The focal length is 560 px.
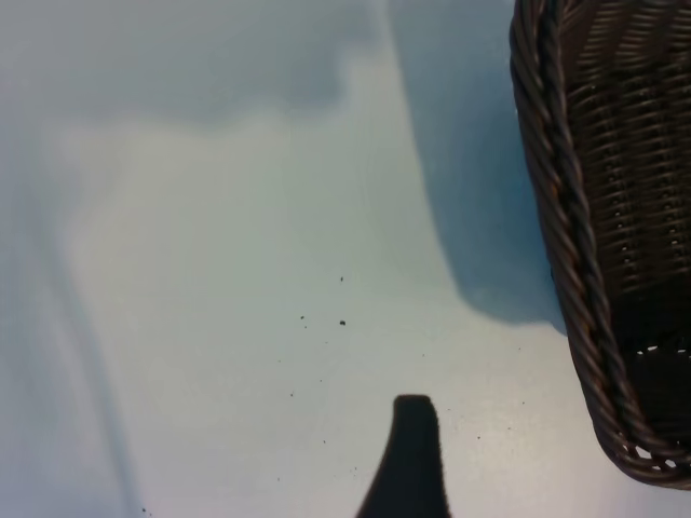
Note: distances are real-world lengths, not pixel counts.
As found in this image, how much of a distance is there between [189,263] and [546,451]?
0.272m

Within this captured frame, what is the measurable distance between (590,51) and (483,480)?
0.288 m

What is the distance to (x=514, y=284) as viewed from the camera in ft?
1.246

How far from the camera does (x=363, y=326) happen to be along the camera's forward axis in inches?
14.64

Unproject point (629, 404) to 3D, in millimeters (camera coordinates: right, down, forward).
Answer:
(132, 76, 267)

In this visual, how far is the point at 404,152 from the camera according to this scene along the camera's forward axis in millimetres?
371

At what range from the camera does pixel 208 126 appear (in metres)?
0.361

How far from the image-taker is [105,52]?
355 mm

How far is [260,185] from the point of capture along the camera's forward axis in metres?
0.364

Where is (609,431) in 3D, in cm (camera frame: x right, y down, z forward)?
(12.4, 9.0, 27.1)

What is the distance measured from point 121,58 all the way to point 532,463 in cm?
38.1

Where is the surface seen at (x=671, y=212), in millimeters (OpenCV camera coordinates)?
(208, -21, 368)

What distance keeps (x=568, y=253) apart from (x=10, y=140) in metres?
0.334

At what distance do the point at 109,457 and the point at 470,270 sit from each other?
0.867 feet

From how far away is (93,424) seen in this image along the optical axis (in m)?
0.360

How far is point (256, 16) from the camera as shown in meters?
0.361

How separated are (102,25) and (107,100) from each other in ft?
0.155

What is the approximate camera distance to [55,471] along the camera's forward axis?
1.177 feet
